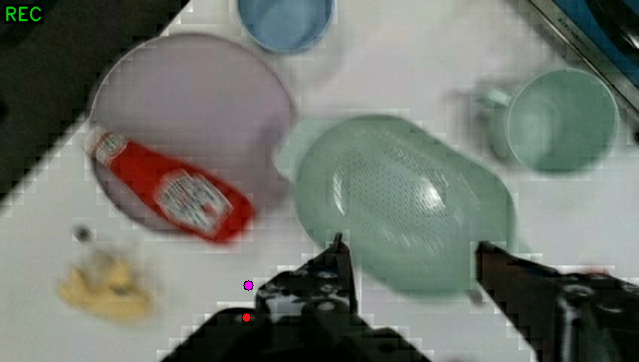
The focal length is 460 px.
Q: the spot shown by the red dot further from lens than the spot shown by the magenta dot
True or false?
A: false
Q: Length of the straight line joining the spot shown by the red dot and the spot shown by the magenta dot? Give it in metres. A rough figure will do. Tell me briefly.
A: Around 0.50 meters, point to point.
